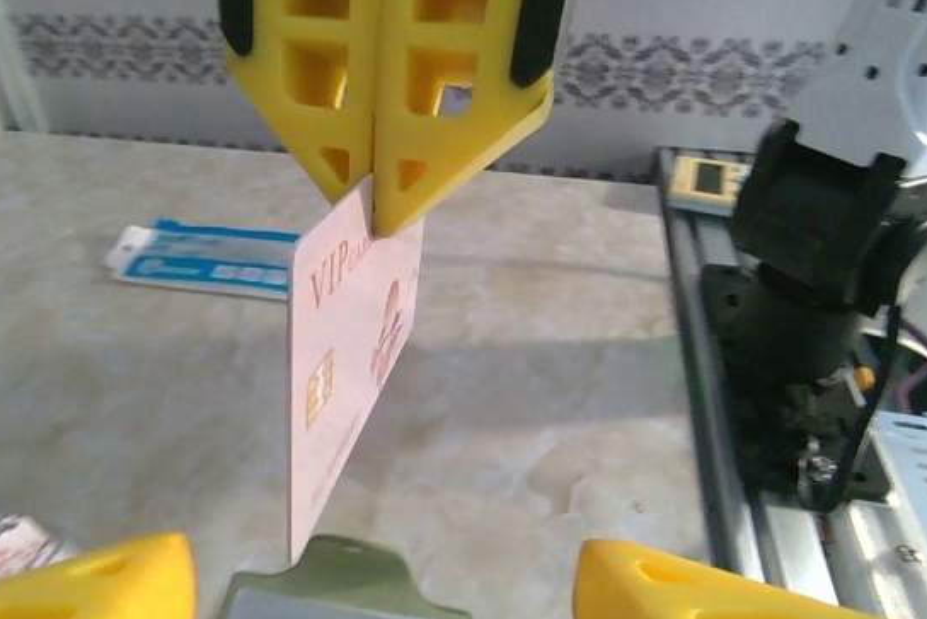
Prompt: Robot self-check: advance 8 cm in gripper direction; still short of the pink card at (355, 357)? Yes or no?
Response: no

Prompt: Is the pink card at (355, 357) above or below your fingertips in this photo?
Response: above

